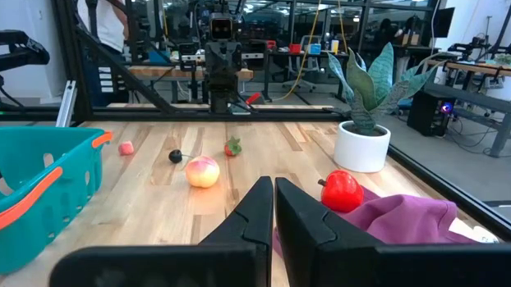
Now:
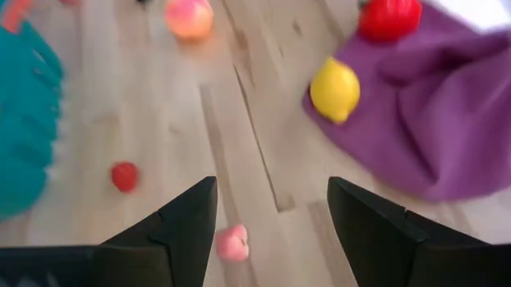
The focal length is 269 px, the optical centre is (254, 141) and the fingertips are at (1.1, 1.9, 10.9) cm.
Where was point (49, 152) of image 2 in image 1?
[56, 235]
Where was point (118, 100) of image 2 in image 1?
[128, 213]
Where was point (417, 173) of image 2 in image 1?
out of view
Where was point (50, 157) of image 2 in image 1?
[53, 239]
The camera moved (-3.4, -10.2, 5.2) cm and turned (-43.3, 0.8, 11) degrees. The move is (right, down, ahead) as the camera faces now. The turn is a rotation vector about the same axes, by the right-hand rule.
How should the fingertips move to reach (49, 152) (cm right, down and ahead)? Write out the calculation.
Same point in image 1: (56, 235)
Lens distortion: small
Corrected for the turn = (56, 235) rotated by (43.3, -0.8, -11) degrees = (55, 61)
Shift in y = 61 - 152 = -91 px
Pixels from centre = 61 - 141 = -80 px
Depth = (focal length * move down - pixels from centre * move ahead) / shift = (269 * (-10.2) - (-80) * 5.2) / (-91) = (-2743.8 - (-416)) / (-91) = -2327.8 / (-91) = 25.6 cm
Right of the camera: about -19.8 cm
Down from the camera: about 1.0 cm
Offset = (right, down, depth) - fingertips = (-19.8, 1.0, 25.6) - (1.1, 1.9, 10.9) = (-20.9, -0.9, 14.7) cm
Would closing now pinch that exact spot? no
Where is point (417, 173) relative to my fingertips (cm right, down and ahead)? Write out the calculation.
Same point in image 1: out of view, so can't triangulate
Estimated depth: about 22.6 cm
Right of the camera: about 13.9 cm
Down from the camera: about 2.7 cm
Offset = (right, down, depth) - fingertips = (13.9, 2.7, 22.6) - (1.1, 1.9, 10.9) = (12.8, 0.8, 11.7) cm
Would closing now pinch that exact spot? no
